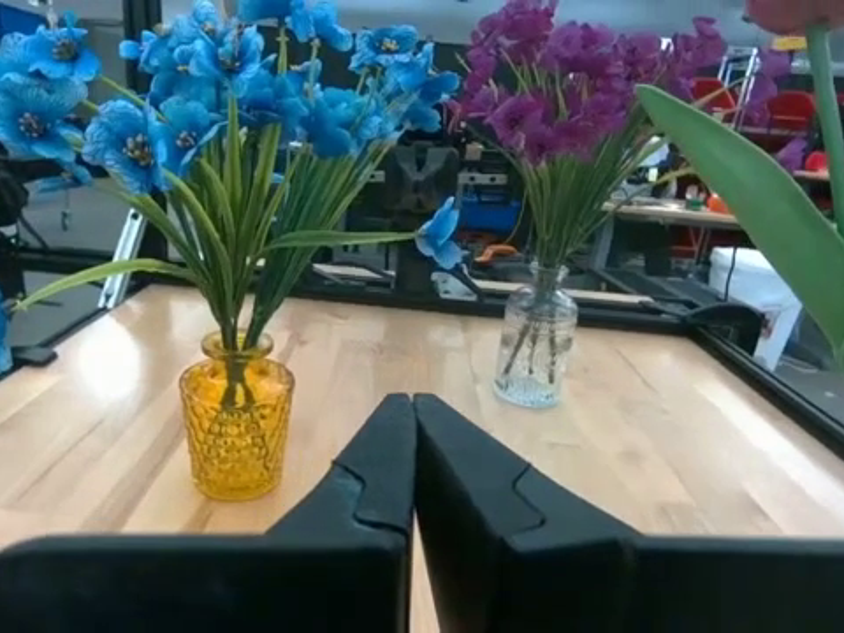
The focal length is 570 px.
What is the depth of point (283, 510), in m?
0.362
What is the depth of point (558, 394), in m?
0.525
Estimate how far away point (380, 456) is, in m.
0.078
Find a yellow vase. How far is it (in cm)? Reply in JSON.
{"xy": [236, 387], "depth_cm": 34.6}
